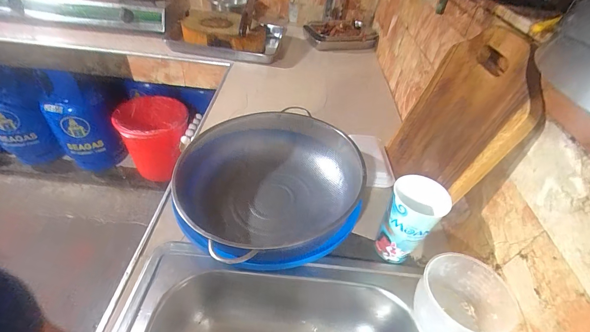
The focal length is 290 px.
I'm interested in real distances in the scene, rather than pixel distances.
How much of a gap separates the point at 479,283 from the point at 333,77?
0.82 m

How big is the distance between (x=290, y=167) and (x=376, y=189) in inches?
7.96

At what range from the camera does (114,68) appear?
1124 millimetres

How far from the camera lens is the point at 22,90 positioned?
4.040 ft

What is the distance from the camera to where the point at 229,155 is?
0.62 meters

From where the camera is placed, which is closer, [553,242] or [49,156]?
[553,242]

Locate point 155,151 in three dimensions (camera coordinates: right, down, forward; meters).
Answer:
(-0.734, -0.077, 1.513)

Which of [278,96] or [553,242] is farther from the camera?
[278,96]

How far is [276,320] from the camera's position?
52.2 cm

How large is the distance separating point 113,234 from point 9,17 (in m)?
1.00

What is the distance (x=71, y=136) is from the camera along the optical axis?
1382 millimetres

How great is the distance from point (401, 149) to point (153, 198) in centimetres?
143.6

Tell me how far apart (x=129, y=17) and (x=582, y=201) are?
1.40 metres

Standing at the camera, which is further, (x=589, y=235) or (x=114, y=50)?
(x=114, y=50)

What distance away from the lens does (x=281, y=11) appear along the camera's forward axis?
150.0cm

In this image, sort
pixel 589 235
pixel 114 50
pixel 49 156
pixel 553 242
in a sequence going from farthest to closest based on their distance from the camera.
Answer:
pixel 49 156 → pixel 114 50 → pixel 553 242 → pixel 589 235

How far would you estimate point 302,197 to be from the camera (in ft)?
2.00

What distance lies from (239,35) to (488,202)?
0.95m

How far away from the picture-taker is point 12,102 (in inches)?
49.51

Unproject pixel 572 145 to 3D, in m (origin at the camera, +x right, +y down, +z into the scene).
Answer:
(0.331, -0.024, 0.344)

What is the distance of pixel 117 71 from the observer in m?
1.13

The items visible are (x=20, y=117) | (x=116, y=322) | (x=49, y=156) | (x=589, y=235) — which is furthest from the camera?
(x=49, y=156)

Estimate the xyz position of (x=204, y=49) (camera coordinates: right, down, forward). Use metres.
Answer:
(-0.345, -0.441, 1.096)
